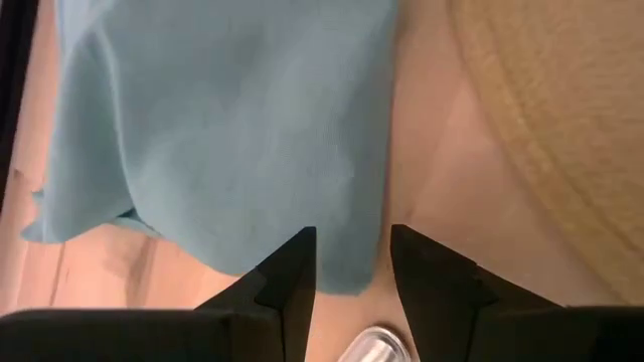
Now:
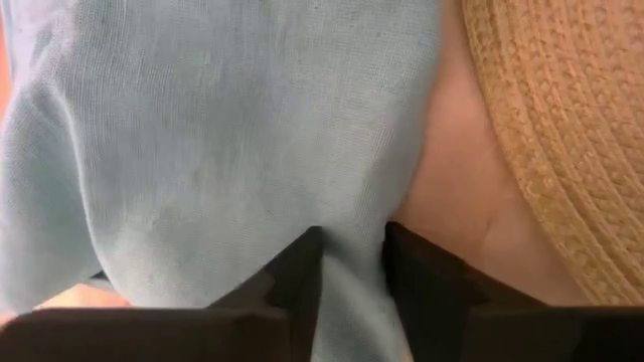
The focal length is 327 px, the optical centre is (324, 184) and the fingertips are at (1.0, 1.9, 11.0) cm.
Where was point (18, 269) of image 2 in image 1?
[61, 201]
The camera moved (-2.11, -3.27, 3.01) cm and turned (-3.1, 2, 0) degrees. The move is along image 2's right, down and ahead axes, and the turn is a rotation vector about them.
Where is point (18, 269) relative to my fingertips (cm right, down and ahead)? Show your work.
In image 1: (61, 201)
Lens distortion: small
Corrected for the turn = (61, 201) rotated by (3.1, -2, 0) degrees = (42, 184)
Parallax in y = 184 − 269 = -85 px
Pixels from centre = 184 − 184 = 0 px
Depth = (focal length × move down − pixels from centre × move ahead) ÷ parallax = (327 × (-3.27) − 0 × 3.01) ÷ (-85) = (-1069.29 − 0) ÷ (-85) = -1069.29 ÷ (-85) = 12.6 cm
Right of the camera = (x − centre x) × depth ÷ focal length = (18 − 324) × 12.6 ÷ 327 = -11.8 cm
Down from the camera = (y − centre y) × depth ÷ focal length = (269 − 184) × 12.6 ÷ 327 = 3.3 cm
From the fingertips = (right, down, depth) − fingertips = (-11.8, 3.3, 12.6) − (1.0, 1.9, 11.0) = (-12.8, 1.4, 1.6) cm
Between the fingers? no
